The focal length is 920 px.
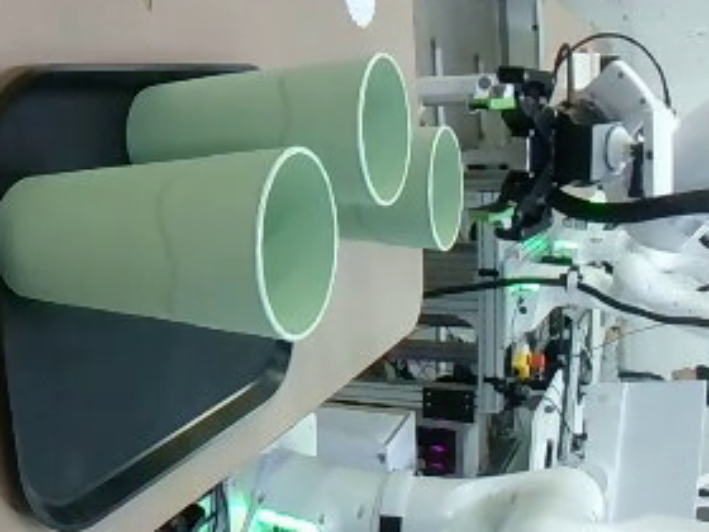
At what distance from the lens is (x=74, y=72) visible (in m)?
0.48

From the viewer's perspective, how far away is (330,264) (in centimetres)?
44.9

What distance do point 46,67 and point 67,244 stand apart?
0.11 m

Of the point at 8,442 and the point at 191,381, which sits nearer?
the point at 8,442

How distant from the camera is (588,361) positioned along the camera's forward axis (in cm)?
326.7

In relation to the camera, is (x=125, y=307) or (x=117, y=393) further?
(x=117, y=393)

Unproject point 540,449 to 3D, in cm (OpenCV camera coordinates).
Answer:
(57.6, 55.0, 273.4)

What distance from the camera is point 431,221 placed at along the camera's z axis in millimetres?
599

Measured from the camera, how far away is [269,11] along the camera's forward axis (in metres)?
0.72

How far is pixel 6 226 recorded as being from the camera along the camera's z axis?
1.426ft

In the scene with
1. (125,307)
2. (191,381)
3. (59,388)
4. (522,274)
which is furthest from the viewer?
(522,274)

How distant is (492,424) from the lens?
2.92m

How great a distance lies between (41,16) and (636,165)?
1.776ft

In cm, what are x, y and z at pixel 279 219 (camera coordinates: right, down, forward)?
(-3.7, -2.3, 45.6)

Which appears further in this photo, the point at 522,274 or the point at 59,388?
the point at 522,274

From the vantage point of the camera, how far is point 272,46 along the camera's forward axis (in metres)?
0.73

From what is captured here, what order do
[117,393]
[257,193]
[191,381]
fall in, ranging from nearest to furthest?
[257,193]
[117,393]
[191,381]

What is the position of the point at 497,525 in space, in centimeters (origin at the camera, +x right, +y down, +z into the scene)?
(16.0, 27.8, 96.6)

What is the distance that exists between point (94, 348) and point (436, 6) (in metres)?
4.00

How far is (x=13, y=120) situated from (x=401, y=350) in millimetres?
2394

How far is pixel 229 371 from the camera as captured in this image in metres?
0.67

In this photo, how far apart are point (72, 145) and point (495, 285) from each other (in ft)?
7.04

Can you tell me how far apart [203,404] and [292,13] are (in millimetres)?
340
